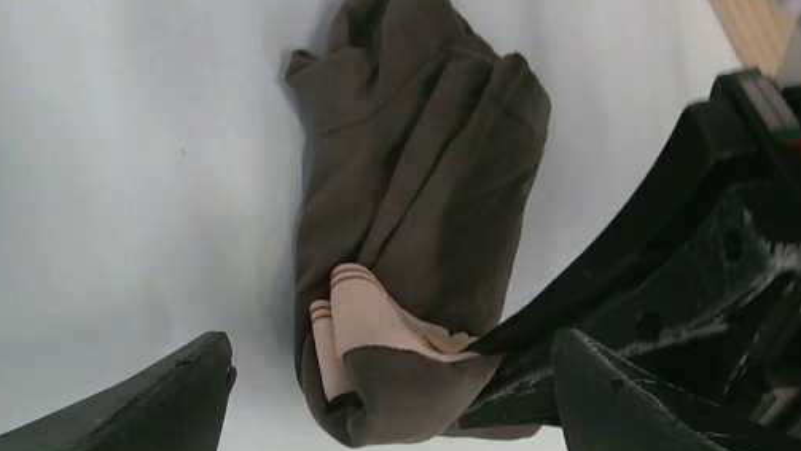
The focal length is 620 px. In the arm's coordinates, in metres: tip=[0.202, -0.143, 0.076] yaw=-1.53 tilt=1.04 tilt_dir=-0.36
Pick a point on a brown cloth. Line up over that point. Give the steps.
Brown cloth: at (432, 121)
Spot straight below the gripper: (272, 334)
Error right in the picture ≈ 0.056 m
Error up in the picture ≈ 0.078 m
Picture right, in the arm's axes = (cos(yaw), sin(yaw)) = (cos(-1.53), sin(-1.53)) = (0.041, -0.999)
Picture up, in the arm's axes = (-sin(yaw), cos(yaw)) = (0.999, 0.041)
Move = error right * picture right + error up * picture up = 0.056 * (0.041, -0.999) + 0.078 * (0.999, 0.041) = (0.080, -0.053) m
New position = tip + move = (0.202, -0.143) + (0.080, -0.053) = (0.282, -0.196) m
Distance to move = sqrt(0.080^2 + (-0.053)^2) = 0.096 m
Already lined up (within 0.02 m)? 0.096 >= 0.02, so no
